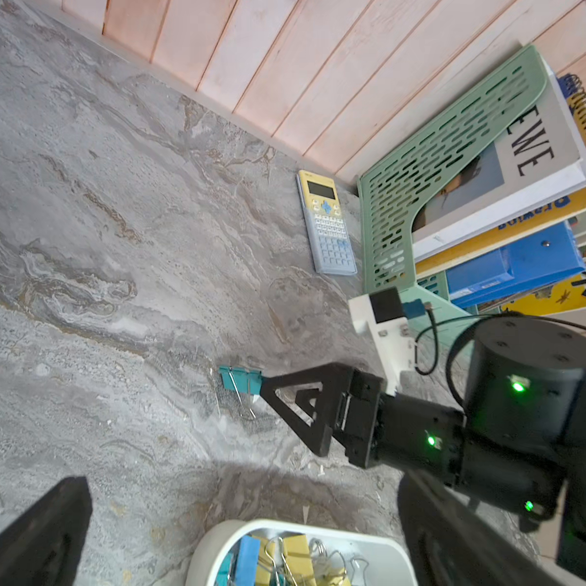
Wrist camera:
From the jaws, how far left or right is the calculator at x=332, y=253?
right: 13.2 centimetres
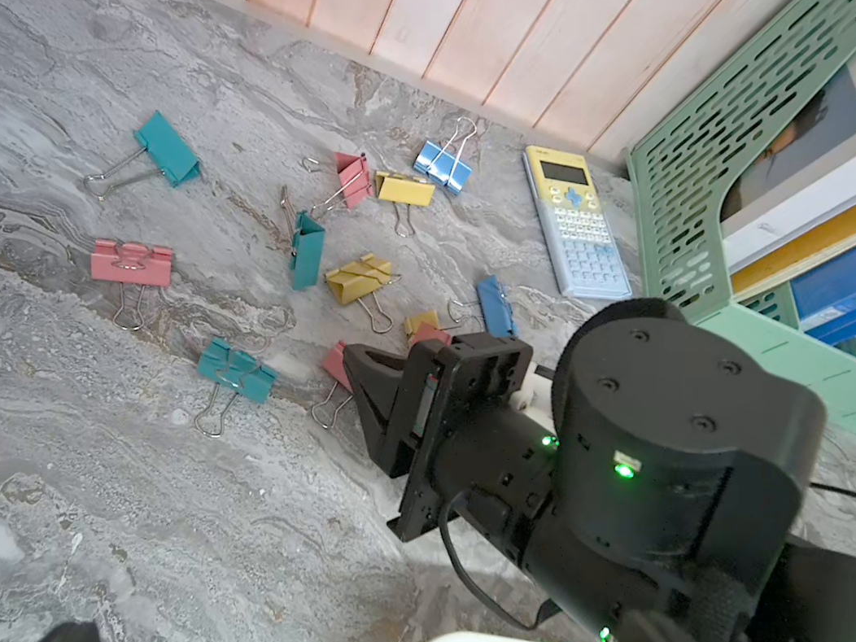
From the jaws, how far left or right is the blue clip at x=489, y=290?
right: 11.2 centimetres
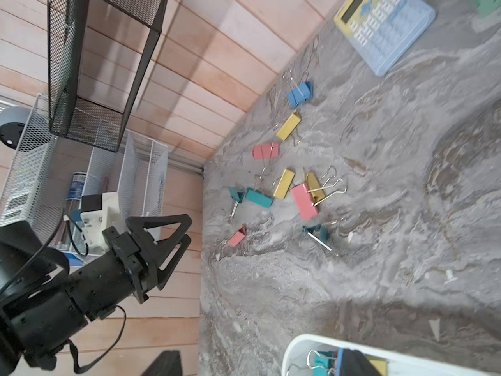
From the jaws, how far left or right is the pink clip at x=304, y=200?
right: 6.3 centimetres
